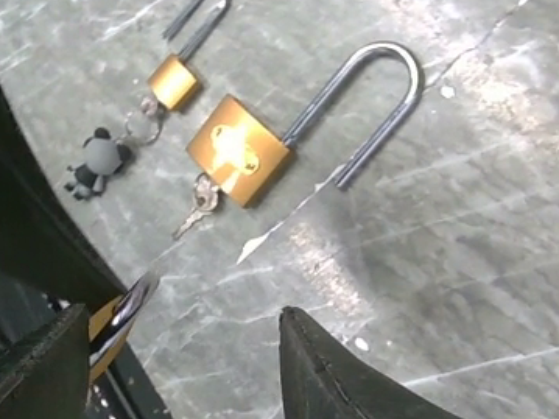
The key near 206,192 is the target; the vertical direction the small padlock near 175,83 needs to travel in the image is down.
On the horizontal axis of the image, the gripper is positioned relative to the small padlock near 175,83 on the right.
